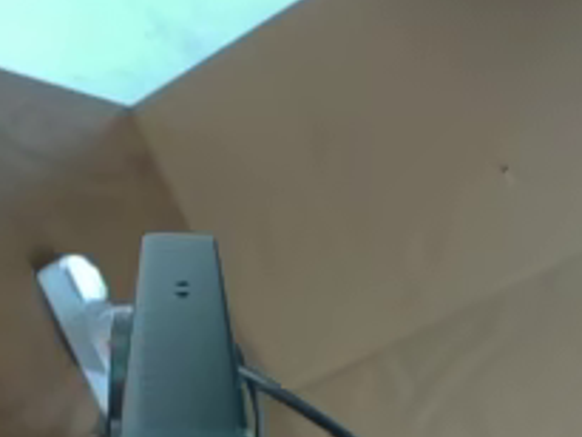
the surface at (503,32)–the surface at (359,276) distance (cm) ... 31.9
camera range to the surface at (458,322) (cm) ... 107.3
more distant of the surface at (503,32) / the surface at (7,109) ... surface at (503,32)
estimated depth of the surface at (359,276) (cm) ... 110.3
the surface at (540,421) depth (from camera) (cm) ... 104.8
